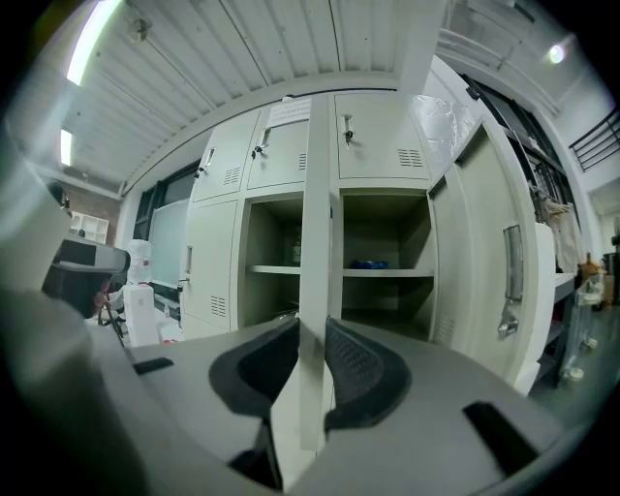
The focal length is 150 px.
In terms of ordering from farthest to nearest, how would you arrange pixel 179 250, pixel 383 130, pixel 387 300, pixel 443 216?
1. pixel 179 250
2. pixel 387 300
3. pixel 383 130
4. pixel 443 216

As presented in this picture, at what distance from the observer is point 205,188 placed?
48.5 centimetres

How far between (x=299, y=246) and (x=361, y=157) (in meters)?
0.47

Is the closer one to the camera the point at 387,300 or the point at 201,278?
the point at 201,278

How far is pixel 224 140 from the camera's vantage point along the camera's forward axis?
1.658 feet

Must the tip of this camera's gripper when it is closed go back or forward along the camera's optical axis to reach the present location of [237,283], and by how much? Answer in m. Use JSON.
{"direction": "forward", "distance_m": 0.294}

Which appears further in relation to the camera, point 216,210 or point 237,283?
point 216,210

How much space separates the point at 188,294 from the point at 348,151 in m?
0.74

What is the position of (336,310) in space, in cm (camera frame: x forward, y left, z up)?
(32.8, -5.6, -14.6)

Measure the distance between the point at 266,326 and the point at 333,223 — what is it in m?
0.30

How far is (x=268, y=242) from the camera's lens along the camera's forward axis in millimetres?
607

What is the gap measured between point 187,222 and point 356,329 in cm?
69.3

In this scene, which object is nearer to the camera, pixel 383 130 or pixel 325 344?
pixel 325 344

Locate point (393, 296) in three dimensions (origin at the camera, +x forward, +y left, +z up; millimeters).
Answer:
(655, -402, -240)

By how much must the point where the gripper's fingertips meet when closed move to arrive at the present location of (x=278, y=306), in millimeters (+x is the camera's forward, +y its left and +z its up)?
(571, 161, -230)

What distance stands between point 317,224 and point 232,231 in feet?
1.31

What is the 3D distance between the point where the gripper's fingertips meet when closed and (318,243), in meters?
0.06

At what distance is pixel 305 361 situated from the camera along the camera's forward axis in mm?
106

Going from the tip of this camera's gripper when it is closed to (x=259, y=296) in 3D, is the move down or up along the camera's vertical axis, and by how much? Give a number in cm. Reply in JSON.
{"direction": "down", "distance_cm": 12.6}

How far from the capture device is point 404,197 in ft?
1.29

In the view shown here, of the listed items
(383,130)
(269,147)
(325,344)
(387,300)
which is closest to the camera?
(325,344)

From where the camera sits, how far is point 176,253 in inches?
61.73

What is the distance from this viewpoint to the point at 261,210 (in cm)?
52.2

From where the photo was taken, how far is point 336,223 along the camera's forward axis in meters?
0.35

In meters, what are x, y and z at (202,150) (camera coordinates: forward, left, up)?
(1.512, 1.519, 1.358)

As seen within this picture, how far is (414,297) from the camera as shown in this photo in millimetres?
483

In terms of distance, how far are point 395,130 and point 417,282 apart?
528 millimetres
